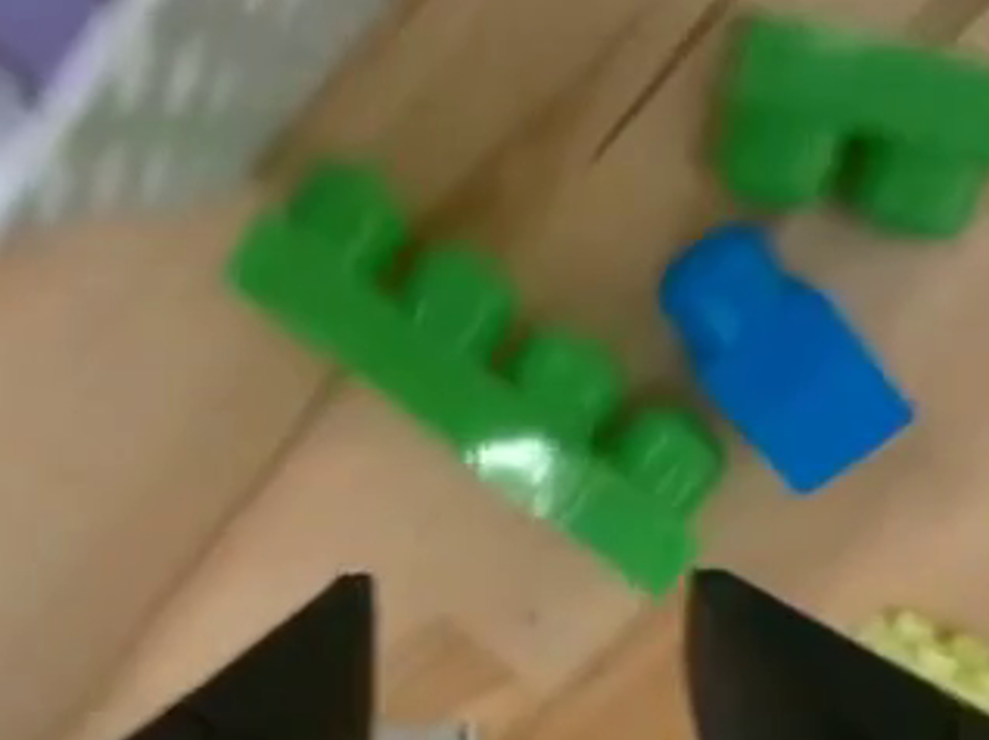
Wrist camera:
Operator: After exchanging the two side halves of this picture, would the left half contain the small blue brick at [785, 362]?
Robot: Yes
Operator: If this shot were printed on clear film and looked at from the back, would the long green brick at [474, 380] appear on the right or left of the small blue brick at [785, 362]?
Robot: Right
